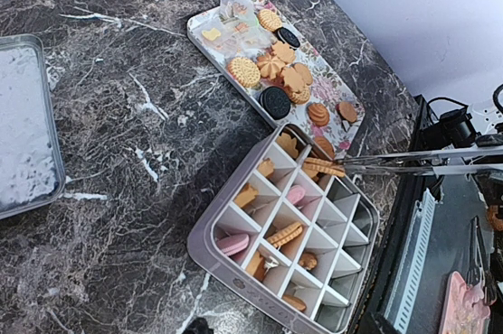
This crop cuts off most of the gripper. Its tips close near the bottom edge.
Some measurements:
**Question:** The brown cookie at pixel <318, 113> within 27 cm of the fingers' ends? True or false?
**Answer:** False

